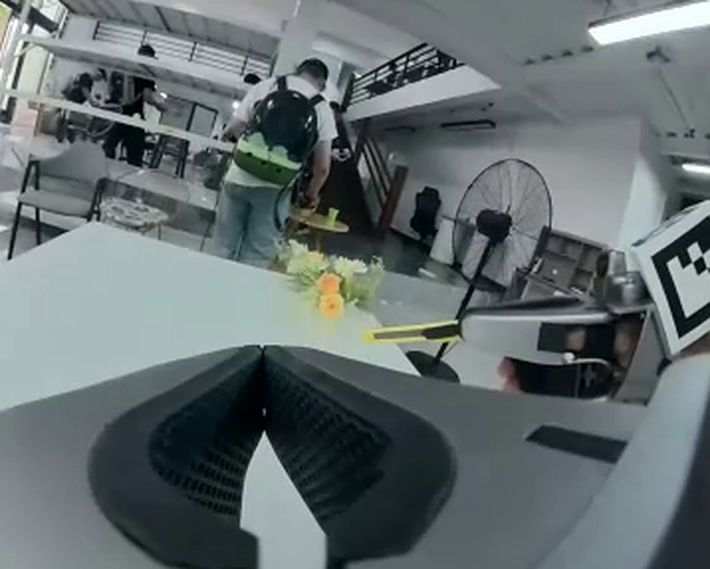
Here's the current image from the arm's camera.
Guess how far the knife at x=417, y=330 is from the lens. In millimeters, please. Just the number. 257
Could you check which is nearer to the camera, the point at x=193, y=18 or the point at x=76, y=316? point at x=76, y=316
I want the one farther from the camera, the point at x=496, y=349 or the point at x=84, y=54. point at x=84, y=54
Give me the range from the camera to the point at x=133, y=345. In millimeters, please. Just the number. 279
